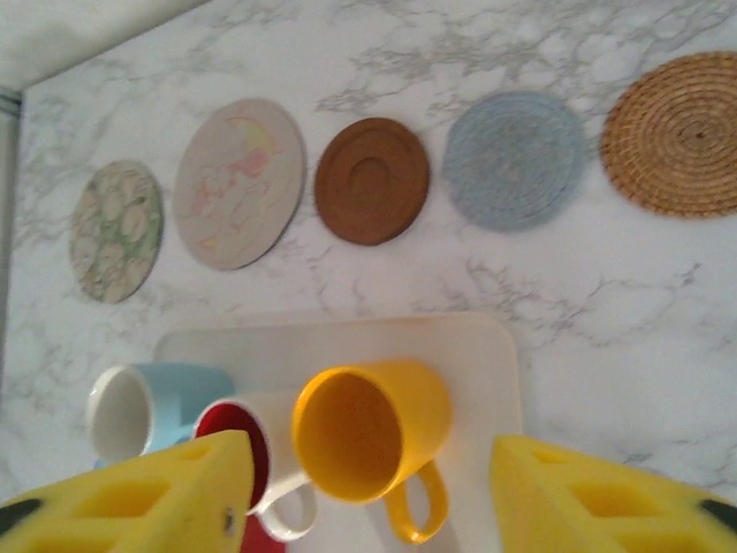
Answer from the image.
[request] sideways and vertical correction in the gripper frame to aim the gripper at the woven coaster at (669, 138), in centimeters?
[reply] 19.2 cm right / 3.4 cm up
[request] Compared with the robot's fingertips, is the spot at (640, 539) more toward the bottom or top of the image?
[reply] bottom
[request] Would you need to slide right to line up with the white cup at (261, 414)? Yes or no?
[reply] no
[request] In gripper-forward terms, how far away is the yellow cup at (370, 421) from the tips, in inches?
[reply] roughly 8.4 in
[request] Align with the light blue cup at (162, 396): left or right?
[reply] left
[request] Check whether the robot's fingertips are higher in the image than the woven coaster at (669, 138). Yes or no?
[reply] no
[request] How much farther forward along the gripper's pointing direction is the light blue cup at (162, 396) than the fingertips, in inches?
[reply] roughly 8.4 in
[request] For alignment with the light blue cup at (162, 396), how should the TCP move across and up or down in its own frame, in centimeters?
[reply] 16.5 cm left / 16.1 cm down
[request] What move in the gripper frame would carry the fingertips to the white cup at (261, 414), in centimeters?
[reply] 8.0 cm left / 15.3 cm down / 18.7 cm forward
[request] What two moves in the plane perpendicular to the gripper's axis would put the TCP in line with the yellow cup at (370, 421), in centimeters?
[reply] 0.1 cm left / 18.2 cm down
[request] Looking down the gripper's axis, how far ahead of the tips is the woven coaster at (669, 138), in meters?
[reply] roughly 0.235 m
